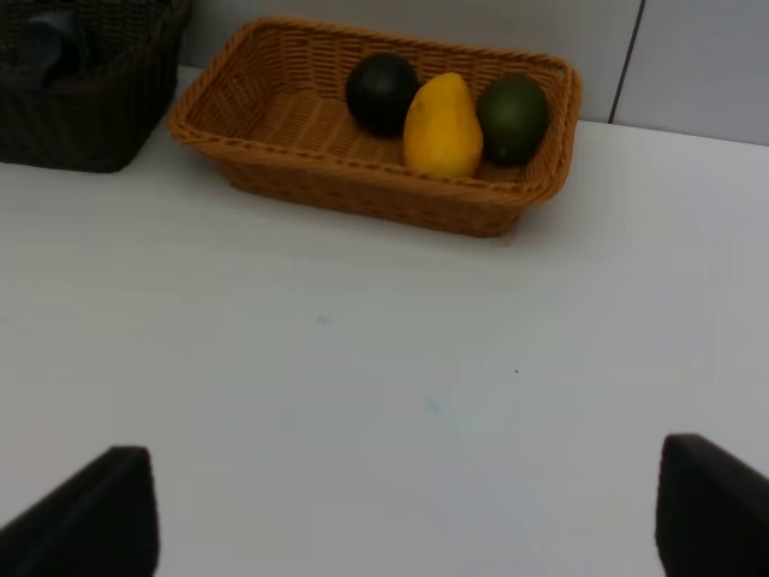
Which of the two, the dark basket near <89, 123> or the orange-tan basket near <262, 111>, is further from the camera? Given the dark basket near <89, 123> and the orange-tan basket near <262, 111>, the farther one from the lens is the orange-tan basket.
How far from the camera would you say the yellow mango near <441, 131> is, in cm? The depth of the yellow mango near <441, 131> is 55.6 centimetres.
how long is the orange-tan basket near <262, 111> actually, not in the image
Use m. End to end, the orange-tan basket near <262, 111> spans about 0.301 metres.
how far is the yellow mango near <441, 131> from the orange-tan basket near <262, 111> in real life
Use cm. The straight-line distance between the orange-tan basket near <262, 111> and the yellow mango near <441, 131> is 18.9 centimetres.
